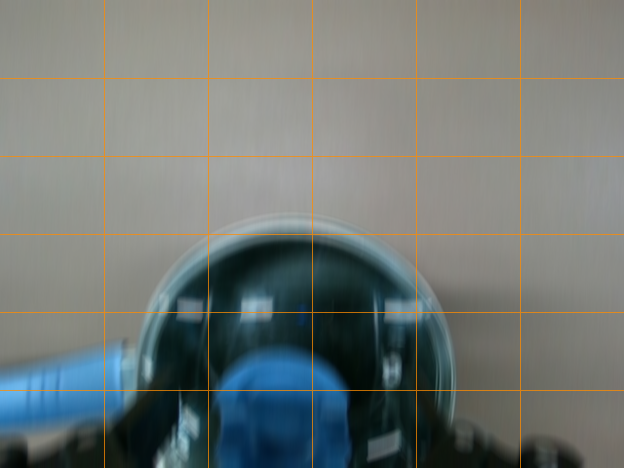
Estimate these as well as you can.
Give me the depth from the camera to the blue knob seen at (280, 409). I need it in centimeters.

15.9

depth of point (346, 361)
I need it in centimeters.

21.4

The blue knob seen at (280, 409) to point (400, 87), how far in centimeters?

23.3

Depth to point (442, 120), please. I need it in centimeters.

27.9

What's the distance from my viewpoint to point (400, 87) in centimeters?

27.9

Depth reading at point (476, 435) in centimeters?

10.4

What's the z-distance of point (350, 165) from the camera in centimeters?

28.2

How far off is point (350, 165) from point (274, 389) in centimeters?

17.6

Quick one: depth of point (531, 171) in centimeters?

27.9

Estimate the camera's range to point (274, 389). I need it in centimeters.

16.0

